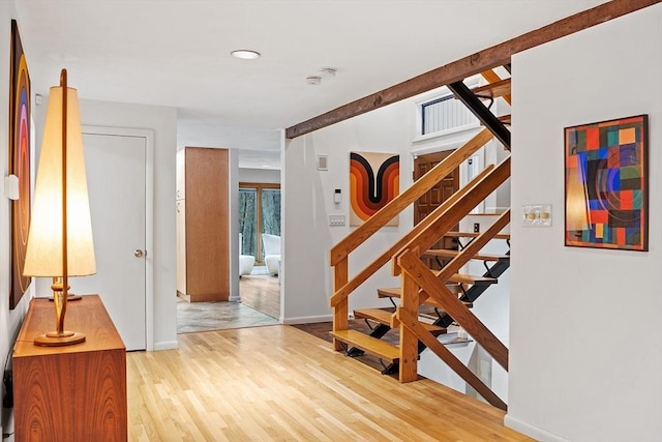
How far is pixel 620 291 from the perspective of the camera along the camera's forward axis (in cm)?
272

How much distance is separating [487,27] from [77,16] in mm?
2216

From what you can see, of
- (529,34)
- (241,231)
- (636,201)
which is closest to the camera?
(636,201)

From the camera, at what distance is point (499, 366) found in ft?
18.4

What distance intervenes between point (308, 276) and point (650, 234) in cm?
443

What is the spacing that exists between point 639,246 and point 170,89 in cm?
361

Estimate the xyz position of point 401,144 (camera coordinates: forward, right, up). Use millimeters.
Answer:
(7176, 895, 967)

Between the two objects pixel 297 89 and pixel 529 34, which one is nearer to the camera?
pixel 529 34

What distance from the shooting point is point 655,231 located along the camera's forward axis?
101 inches

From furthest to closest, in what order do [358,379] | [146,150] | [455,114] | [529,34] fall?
1. [455,114]
2. [146,150]
3. [358,379]
4. [529,34]

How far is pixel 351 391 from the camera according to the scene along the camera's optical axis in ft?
13.2

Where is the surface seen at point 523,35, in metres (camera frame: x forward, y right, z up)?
(3.24, 1.10, 1.06)

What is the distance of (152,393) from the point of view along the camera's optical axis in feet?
13.1

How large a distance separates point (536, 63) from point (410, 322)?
6.60 feet

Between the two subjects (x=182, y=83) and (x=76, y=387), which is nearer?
(x=76, y=387)

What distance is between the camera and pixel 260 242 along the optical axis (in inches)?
534

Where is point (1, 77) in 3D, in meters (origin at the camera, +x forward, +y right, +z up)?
(2.10, -1.22, 0.53)

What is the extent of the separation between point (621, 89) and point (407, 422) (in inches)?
86.1

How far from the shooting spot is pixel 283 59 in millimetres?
3791

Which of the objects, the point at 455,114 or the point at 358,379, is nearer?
the point at 358,379

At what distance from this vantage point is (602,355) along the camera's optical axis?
2803 mm

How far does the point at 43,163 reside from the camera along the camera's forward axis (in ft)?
7.09

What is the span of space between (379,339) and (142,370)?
6.79 ft
